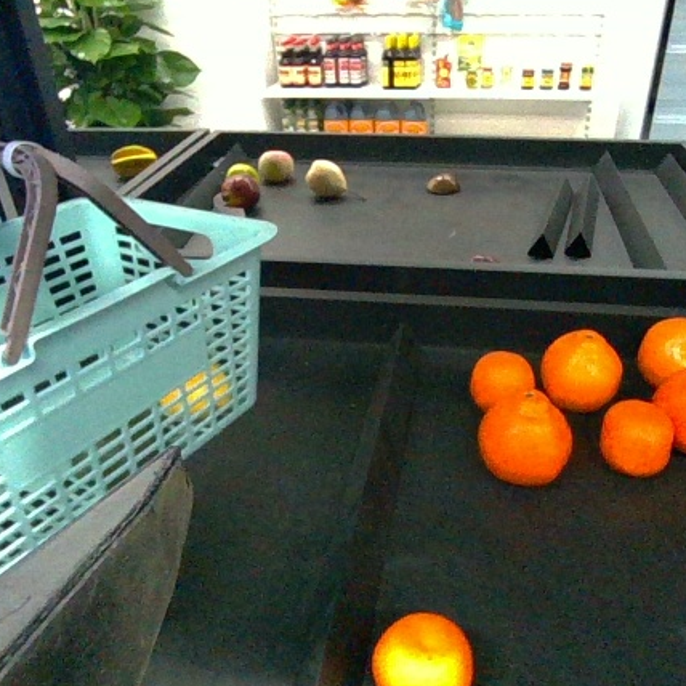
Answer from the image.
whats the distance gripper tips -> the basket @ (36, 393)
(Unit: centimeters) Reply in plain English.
The separation between the fingertips and the basket @ (36, 393) measures 38.5 cm.
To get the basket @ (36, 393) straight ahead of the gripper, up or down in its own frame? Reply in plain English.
In the end effector's frame, the vertical direction toward the basket @ (36, 393) is down.
